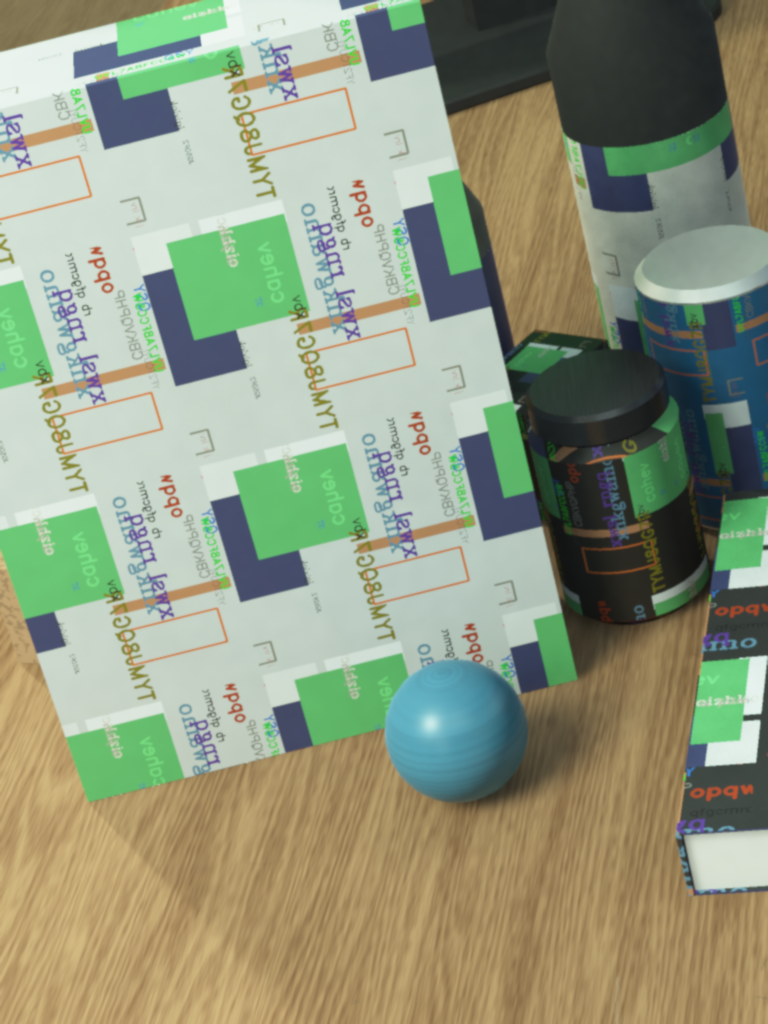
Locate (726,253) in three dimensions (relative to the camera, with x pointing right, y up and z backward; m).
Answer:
(0.146, 0.110, -1.209)

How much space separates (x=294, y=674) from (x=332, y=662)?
0.054ft

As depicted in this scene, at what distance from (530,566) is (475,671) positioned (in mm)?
64

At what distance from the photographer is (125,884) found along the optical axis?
1131 millimetres

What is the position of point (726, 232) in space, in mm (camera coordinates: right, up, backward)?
(148, 120, -1226)

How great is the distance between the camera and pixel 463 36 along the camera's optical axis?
1799 millimetres

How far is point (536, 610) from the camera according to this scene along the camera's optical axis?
1.161 metres

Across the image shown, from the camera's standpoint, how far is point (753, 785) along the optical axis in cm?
104.5

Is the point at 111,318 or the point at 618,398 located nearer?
the point at 111,318

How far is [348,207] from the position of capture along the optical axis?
106.5cm

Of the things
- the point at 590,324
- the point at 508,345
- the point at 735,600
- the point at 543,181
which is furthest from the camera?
the point at 543,181

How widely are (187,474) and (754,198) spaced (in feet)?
1.715

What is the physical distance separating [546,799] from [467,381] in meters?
0.167

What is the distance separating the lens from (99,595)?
3.727 feet

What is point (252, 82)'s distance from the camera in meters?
1.037

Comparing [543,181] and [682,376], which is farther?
[543,181]

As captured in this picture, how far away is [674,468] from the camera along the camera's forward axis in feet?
3.855

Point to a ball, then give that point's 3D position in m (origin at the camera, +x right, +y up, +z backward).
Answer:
(456, 731), at (0.028, -0.084, -1.091)
